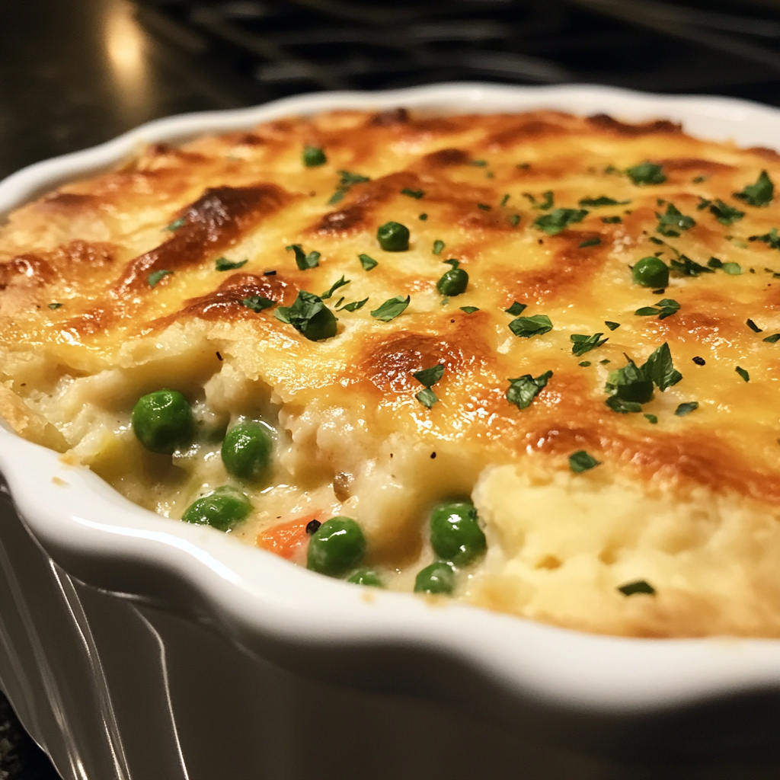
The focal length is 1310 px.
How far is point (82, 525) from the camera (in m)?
0.163
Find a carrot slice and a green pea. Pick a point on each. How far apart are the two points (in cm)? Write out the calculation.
Carrot slice: at (285, 537), depth ≈ 18.2 cm
Green pea: at (219, 509), depth ≈ 18.5 cm
Offset across the image ≈ 1.0 cm
Depth offset = 18.5 − 18.2 = 0.3 cm
Straight-line distance = √(offset across the image² + depth offset²) = √(1.0² + 0.3²) = 1.0 cm
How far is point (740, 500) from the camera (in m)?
0.167
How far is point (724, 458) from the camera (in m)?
0.170
